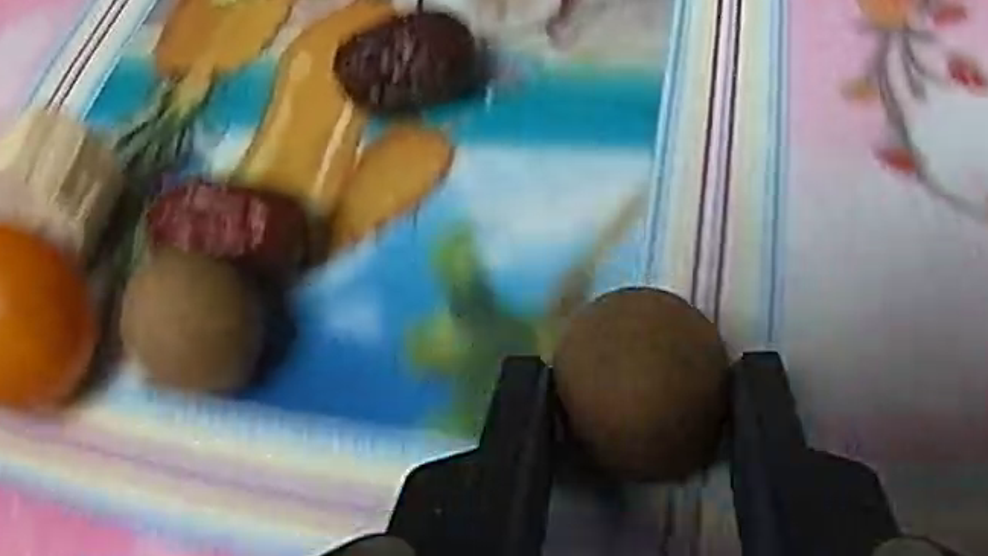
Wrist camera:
Q1. For a two-finger grasp, how wide is the brown round fruit near (646,386)?
[A] 0.8 inches
[B] 1.3 inches
A1. [A] 0.8 inches

Q2. distance from camera to the brown round fruit near (646,386)?
[A] 2.5 inches
[B] 4.1 inches
A2. [B] 4.1 inches

Q3. how far away is the brown round fruit near (646,386) from the oranges near (6,314)
[A] 1.7 inches
[B] 1.1 inches
[C] 3.6 inches
[D] 2.4 inches
A3. [C] 3.6 inches

Q4. Compute the depth of the oranges near (6,314) in camera coordinates.
[A] 2.0 inches
[B] 4.4 inches
[C] 9.5 inches
[D] 0.9 inches
A4. [B] 4.4 inches

